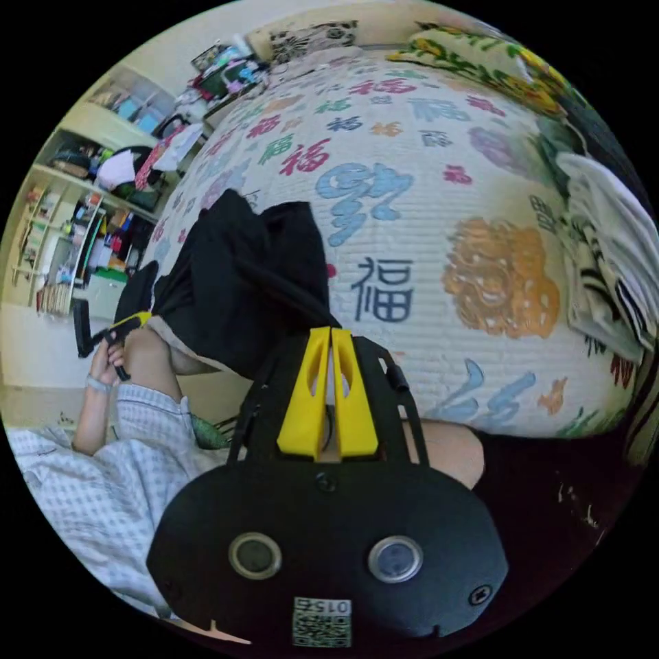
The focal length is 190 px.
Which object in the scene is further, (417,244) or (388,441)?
(417,244)

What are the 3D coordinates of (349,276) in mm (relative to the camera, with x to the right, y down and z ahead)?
(24, -83, 263)

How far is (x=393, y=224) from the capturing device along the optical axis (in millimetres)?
246

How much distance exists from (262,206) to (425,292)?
1.149 feet

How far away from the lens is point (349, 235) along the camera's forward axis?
0.27m

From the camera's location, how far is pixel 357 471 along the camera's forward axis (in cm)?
4.8

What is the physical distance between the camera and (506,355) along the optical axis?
0.18 meters

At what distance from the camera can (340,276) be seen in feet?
0.88

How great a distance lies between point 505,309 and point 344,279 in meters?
0.23

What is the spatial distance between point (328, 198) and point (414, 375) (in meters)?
0.31

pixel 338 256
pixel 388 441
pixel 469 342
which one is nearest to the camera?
pixel 388 441

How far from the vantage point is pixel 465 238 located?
0.21 meters

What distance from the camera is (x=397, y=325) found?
0.782 feet

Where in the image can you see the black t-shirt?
(240, 282)

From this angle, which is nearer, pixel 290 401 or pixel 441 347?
pixel 290 401

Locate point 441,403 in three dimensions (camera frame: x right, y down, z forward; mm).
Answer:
(138, 84, 214)

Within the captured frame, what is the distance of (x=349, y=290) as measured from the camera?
26.3 cm
